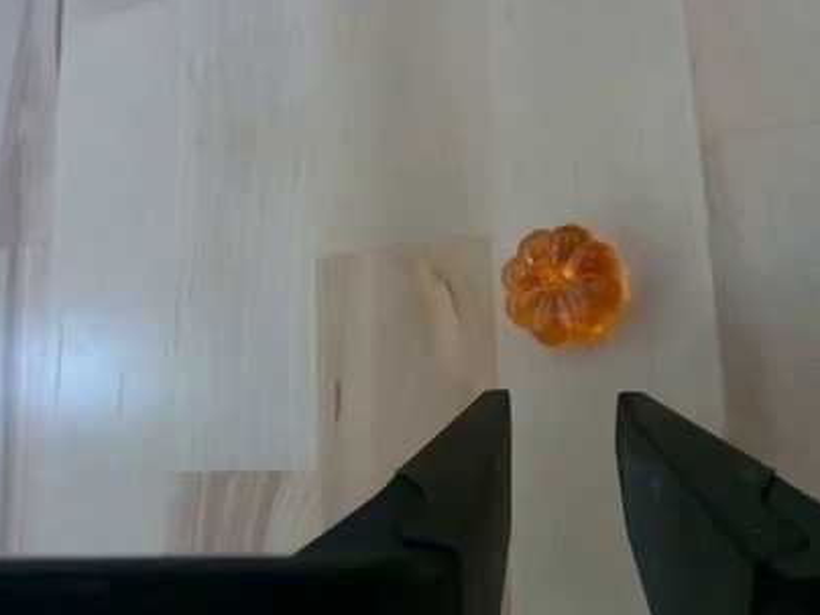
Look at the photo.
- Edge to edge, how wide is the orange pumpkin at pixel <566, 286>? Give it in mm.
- 24 millimetres
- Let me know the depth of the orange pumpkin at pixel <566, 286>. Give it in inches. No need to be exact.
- 5 inches
